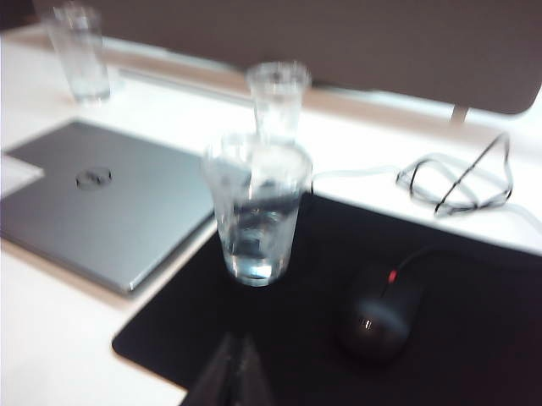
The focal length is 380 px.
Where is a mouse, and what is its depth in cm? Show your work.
Location: (383, 298)
Endpoints: (342, 301), (411, 324)
Size in the image = √((411 - 342)² + (324 - 301)²) = 73 px
True size ≈ 5.6 cm
Depth = focal length × true size / size in the image = 380 × 5.6 / 73 = 29.2 cm
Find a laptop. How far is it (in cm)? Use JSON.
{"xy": [117, 199], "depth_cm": 44.5}
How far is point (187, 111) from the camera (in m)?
0.696
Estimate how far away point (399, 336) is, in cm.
30.0
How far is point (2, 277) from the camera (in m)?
0.372
